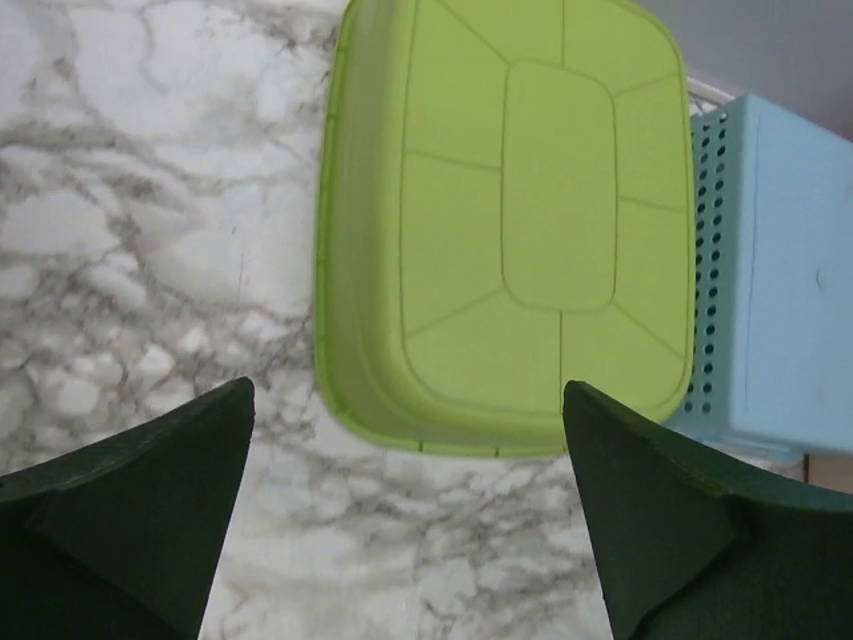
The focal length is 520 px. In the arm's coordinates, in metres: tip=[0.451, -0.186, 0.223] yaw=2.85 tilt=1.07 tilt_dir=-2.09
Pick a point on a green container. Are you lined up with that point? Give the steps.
Green container: at (504, 230)
Where the gripper would land if it went straight down: (296, 399)
Error right in the image ~ 0.106 m
Error up in the image ~ 0.101 m
Image right, in the arm's axes = (cos(yaw), sin(yaw)) = (cos(2.85), sin(2.85)) = (-0.958, 0.287)
Image up, in the arm's axes = (-sin(yaw), cos(yaw)) = (-0.287, -0.958)
Move = error right * image right + error up * image up = 0.106 * (-0.958, 0.287) + 0.101 * (-0.287, -0.958) = (-0.131, -0.066) m
New position = tip + move = (0.451, -0.186) + (-0.131, -0.066) = (0.320, -0.252) m
Length of the move = sqrt((-0.131)**2 + (-0.066)**2) = 0.147 m
Lined up (within 0.02 m)? 0.147 >= 0.02, so no
